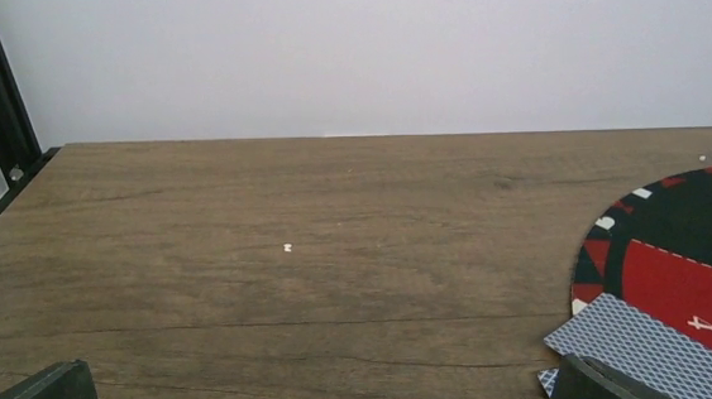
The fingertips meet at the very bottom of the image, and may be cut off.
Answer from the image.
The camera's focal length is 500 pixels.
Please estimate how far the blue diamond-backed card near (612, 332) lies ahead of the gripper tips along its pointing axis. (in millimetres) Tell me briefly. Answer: Estimated 131 mm.
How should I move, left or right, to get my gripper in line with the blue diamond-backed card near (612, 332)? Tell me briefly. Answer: From what I can see, right.
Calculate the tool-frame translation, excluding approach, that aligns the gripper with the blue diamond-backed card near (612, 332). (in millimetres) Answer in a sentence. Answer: Go 149 mm right and 92 mm down.
